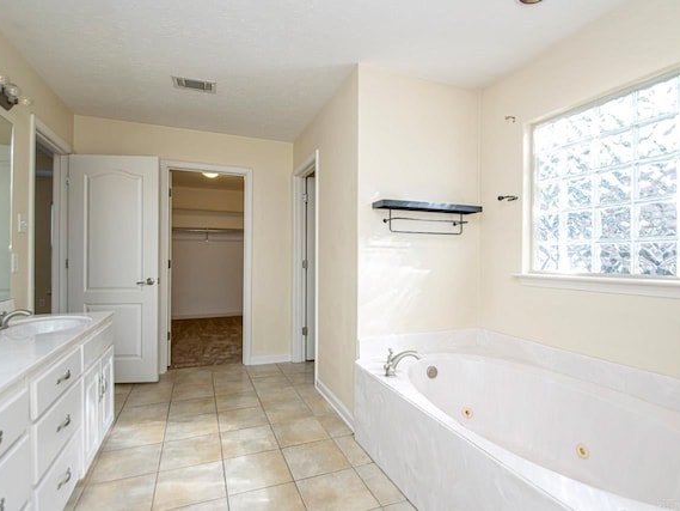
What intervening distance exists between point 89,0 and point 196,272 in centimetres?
496

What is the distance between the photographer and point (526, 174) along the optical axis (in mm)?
2240

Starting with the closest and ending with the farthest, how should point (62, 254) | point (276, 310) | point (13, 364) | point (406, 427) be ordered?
point (13, 364), point (406, 427), point (62, 254), point (276, 310)

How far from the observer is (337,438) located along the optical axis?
2.14 meters

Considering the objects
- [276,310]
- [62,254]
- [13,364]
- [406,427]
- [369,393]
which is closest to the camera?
[13,364]

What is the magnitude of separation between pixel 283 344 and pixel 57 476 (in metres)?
2.42

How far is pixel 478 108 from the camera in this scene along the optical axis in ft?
8.45

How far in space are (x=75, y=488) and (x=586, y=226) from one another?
9.90 feet

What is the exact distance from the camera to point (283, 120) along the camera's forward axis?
309 cm

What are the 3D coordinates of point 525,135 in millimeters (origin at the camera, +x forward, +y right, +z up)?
(2242, 1207, 780)

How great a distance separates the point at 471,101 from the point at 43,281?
4219mm

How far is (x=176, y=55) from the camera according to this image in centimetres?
211

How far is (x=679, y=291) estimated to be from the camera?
1506 millimetres

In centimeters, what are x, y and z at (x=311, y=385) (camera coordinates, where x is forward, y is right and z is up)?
(299, -26, -115)

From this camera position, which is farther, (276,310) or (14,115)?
(276,310)

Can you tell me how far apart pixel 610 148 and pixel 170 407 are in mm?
3293

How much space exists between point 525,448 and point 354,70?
2.47m

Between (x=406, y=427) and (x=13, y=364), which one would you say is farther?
(x=406, y=427)

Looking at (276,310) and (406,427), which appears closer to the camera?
(406,427)

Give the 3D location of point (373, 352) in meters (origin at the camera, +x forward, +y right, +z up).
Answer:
(2.23, 0.22, -0.63)

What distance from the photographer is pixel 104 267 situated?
9.60ft

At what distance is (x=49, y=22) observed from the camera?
5.88ft

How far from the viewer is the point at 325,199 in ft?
9.04
